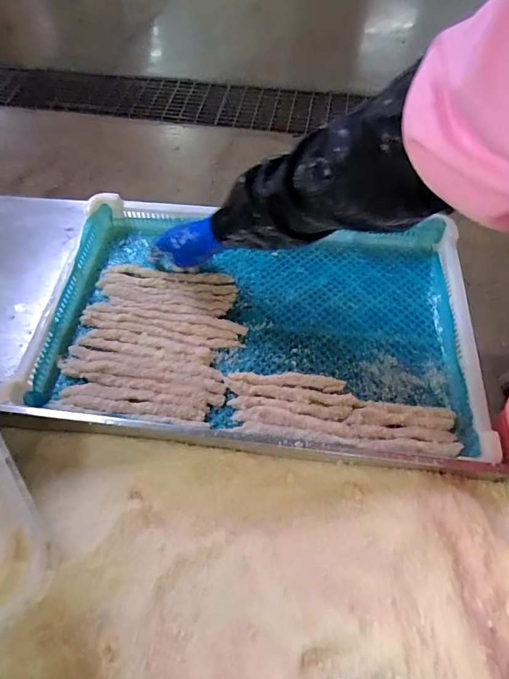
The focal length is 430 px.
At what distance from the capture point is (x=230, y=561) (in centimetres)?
47.2

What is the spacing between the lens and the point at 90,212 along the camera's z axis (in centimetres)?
68.6

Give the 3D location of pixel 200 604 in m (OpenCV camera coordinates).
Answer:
(-0.058, 0.280, 0.466)

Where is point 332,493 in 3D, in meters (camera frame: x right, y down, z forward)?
(0.089, 0.175, 0.502)

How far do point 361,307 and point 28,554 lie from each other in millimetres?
508

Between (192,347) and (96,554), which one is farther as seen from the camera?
(192,347)

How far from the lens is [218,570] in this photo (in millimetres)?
483

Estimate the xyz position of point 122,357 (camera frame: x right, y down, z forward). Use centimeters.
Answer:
(-18.6, 2.5, 60.0)

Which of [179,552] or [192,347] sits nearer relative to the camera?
[179,552]

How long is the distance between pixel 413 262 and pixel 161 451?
485mm

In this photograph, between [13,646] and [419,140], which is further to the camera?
[13,646]

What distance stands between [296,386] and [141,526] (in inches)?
9.95

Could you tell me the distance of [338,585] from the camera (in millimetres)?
447

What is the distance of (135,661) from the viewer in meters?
0.432

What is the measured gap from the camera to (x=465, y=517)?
464 millimetres

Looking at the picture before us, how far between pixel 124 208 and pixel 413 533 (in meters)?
0.630

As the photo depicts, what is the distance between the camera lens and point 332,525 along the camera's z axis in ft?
1.572

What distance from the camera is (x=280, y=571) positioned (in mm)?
462

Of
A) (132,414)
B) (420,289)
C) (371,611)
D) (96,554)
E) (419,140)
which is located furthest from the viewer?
(420,289)

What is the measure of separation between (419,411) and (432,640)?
0.779ft

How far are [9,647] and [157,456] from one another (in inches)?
8.87

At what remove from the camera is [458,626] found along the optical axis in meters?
0.406

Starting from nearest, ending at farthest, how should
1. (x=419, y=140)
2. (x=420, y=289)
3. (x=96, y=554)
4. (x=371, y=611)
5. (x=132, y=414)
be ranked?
1. (x=419, y=140)
2. (x=371, y=611)
3. (x=96, y=554)
4. (x=132, y=414)
5. (x=420, y=289)
